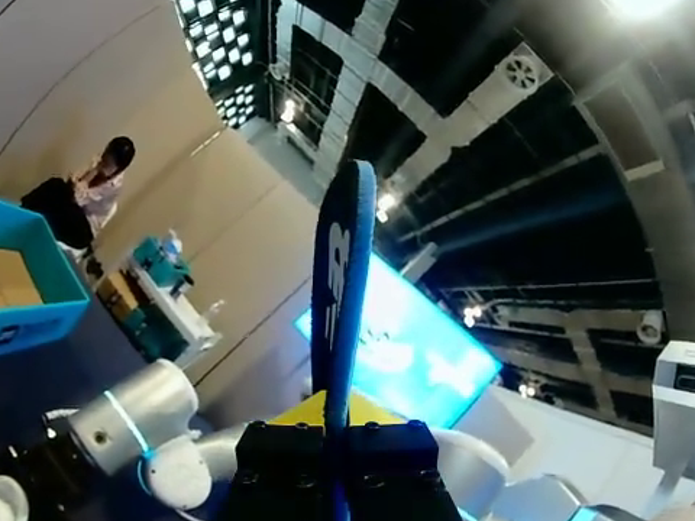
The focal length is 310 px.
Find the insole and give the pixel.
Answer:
(342, 282)

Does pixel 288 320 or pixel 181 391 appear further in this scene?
pixel 288 320

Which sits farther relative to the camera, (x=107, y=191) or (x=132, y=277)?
(x=132, y=277)

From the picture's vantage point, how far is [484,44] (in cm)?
315.9

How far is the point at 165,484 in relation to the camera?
0.885 ft

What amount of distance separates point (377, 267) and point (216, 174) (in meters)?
1.616

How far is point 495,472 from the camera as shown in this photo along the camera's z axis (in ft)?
0.836

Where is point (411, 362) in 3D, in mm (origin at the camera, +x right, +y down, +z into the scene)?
(341, 532, 1520)

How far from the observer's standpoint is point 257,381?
1.969 m

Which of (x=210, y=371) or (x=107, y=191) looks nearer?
(x=107, y=191)

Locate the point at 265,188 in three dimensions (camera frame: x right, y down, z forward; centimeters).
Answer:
(-66.2, -58.8, 238.9)

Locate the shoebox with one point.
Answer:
(0,282)

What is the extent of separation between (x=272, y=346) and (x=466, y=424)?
5.363ft

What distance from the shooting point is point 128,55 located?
1276 millimetres

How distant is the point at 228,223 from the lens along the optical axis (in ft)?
7.455

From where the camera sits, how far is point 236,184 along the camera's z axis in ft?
7.785

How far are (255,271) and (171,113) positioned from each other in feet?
4.935

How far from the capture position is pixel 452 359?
1485mm

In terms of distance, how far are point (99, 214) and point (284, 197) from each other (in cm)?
142.2
